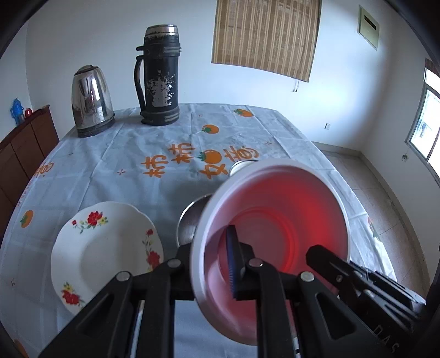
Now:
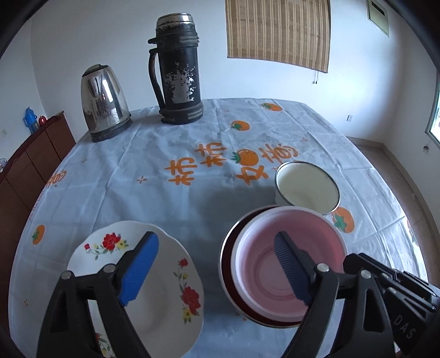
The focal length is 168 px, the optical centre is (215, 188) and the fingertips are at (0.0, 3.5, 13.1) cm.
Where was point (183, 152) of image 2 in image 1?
[157, 150]
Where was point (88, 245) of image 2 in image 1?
[75, 221]
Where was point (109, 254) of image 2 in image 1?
[92, 229]
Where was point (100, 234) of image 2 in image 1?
[85, 212]
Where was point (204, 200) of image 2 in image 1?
[171, 190]
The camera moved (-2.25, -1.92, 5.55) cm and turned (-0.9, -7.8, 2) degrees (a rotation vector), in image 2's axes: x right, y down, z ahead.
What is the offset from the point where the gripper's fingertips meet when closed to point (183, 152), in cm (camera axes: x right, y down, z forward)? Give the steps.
In image 1: (157, 150)
Lens distortion: small
Without the rotation = (157, 150) rotated by (0.9, 7.8, -2) degrees = (180, 150)
Parallax in x = 180 − 183 = -3 px, too small to triangulate
Depth by eye ≈ 35.3 cm
Right of the camera = (x − centre x) × depth / focal length = (183 − 215) × 35.3 / 168 = -6.7 cm
Down from the camera = (y − centre y) × depth / focal length = (152 − 188) × 35.3 / 168 = -7.6 cm
From the fingertips = (right, down, depth) − fingertips = (-6.7, -7.6, 35.3) − (0.0, 3.5, 13.1) = (-6.7, -11.1, 22.2) cm
Would the fingertips close on that exact spot? no
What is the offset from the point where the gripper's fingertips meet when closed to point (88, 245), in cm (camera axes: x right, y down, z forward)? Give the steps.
In image 1: (75, 221)
Lens distortion: too large to triangulate
Depth by eye ≈ 16.3 cm
Right of the camera ≈ -16.4 cm
Down from the camera ≈ 7.4 cm
From the fingertips = (right, down, depth) − fingertips = (-16.4, 7.4, 16.3) − (0.0, 3.5, 13.1) = (-16.4, 3.9, 3.2) cm
Would the fingertips close on that exact spot? no
